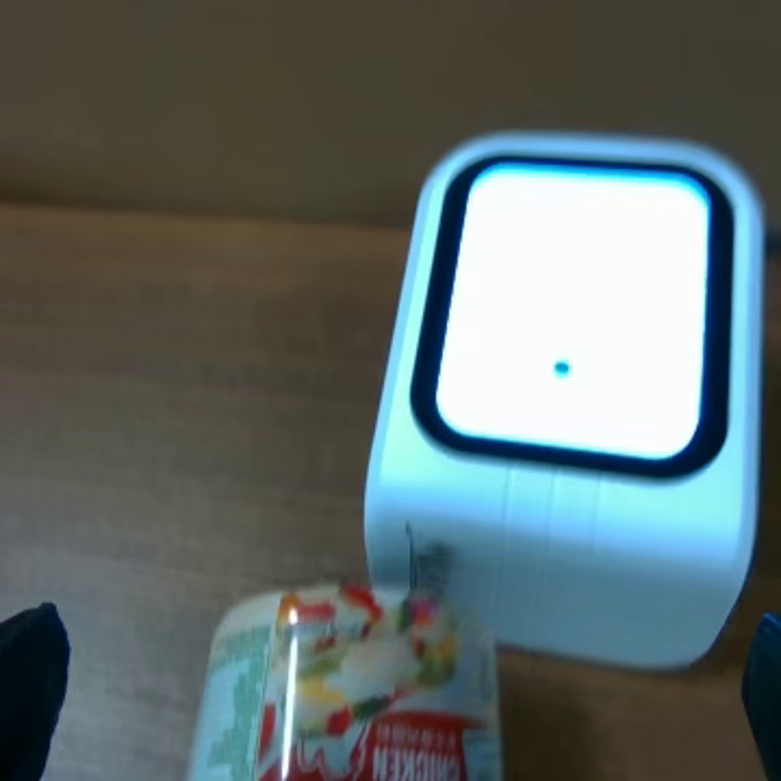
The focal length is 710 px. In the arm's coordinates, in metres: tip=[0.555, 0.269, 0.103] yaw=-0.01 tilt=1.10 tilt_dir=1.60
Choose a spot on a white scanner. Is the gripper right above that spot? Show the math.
White scanner: pixel (565, 463)
Spot straight below the gripper: (425, 743)
Gap right in the picture ≈ 0.034 m
Gap up in the picture ≈ 0.058 m
Picture right, in the arm's axes = (cos(yaw), sin(yaw)) = (cos(-0.01), sin(-0.01)) = (1.000, -0.010)
Picture up, in the arm's axes = (-sin(yaw), cos(yaw)) = (0.010, 1.000)
Move = gap right · picture right + gap up · picture up = 0.034 · (1.000, -0.010) + 0.058 · (0.010, 1.000) = (0.035, 0.058) m
Target = tip + move = (0.555, 0.269) + (0.035, 0.058) = (0.590, 0.327) m
Length of the move = √(0.035² + 0.058²) = 0.068 m
Lined up (within 0.02 m)? 0.068 ≥ 0.02, so no
